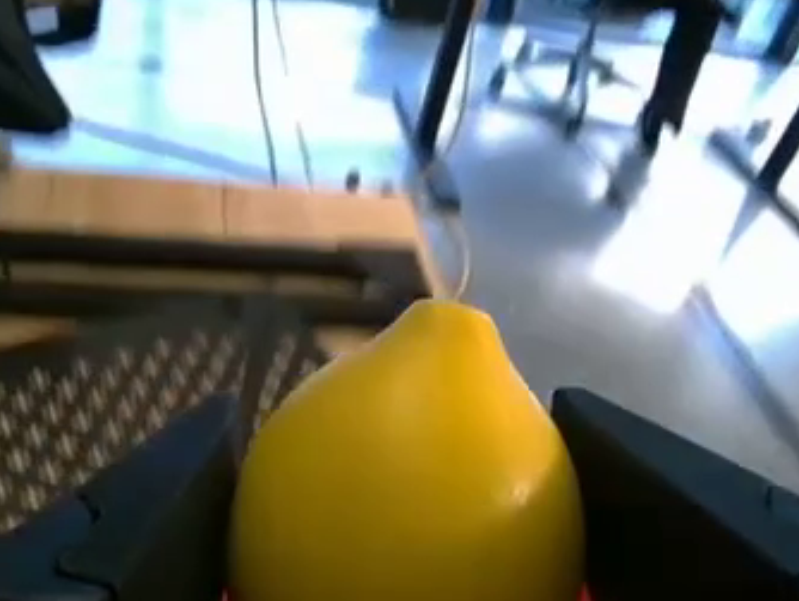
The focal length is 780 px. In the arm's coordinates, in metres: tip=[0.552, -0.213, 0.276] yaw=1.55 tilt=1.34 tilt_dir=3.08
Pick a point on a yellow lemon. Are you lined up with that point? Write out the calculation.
Yellow lemon: pixel (407, 501)
Going straight down, the gripper lands at: (408, 416)
Gap right in the picture: about -0.005 m
Gap up in the picture: about -0.027 m
Picture right, in the arm's axes = (cos(yaw), sin(yaw)) = (cos(1.55), sin(1.55)) = (0.021, 1.000)
Picture up, in the arm's axes = (-sin(yaw), cos(yaw)) = (-1.000, 0.021)
Move = gap right * picture right + gap up * picture up = -0.005 * (0.021, 1.000) + (-0.027) * (-1.000, 0.021) = (0.027, -0.006) m
New position = tip + move = (0.552, -0.213) + (0.027, -0.006) = (0.579, -0.219) m
Distance to move = sqrt(0.027^2 + (-0.006)^2) = 0.028 m
Lined up (within 0.02 m)? 0.028 >= 0.02, so no
